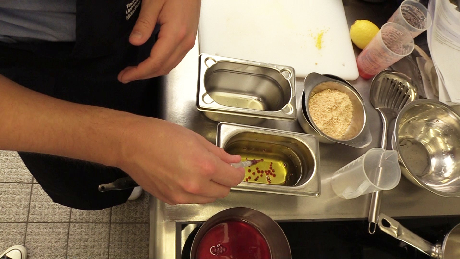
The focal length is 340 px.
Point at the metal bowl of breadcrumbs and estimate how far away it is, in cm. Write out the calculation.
Position in the image: (336, 111)
Edge pixels: (307, 76), (365, 145)
Span in pixels = √((365 − 307)² + (145 − 76)²) = 90 px
True span ≈ 16.0 cm
Depth = focal length × true span / span in pixels = 340 × 16.0 / 90 = 60.4 cm
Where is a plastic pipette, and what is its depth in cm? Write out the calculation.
Position in the image: (246, 163)
Edge pixels: (230, 165), (263, 160)
Span in pixels = √((263 − 230)² + (165 − 160)²) = 33 px
True span ≈ 5.1 cm
Depth = focal length × true span / span in pixels = 340 × 5.1 / 33 = 52.5 cm
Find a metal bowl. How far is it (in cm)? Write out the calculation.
Position in the image: (359, 107)
Edge pixels: (308, 75), (367, 145)
Span in pixels = √((367 − 308)² + (145 − 75)²) = 92 px
True span ≈ 16.0 cm
Depth = focal length × true span / span in pixels = 340 × 16.0 / 92 = 59.1 cm
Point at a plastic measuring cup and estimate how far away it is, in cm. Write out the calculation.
Position in the image: (367, 174)
Edge pixels: (332, 189), (397, 162)
Span in pixels = √((397 − 332)² + (189 − 162)²) = 70 px
True span ≈ 10.9 cm
Depth = focal length × true span / span in pixels = 340 × 10.9 / 70 = 52.9 cm
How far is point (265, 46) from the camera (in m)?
0.66
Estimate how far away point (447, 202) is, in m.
0.60
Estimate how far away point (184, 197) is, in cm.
42.9
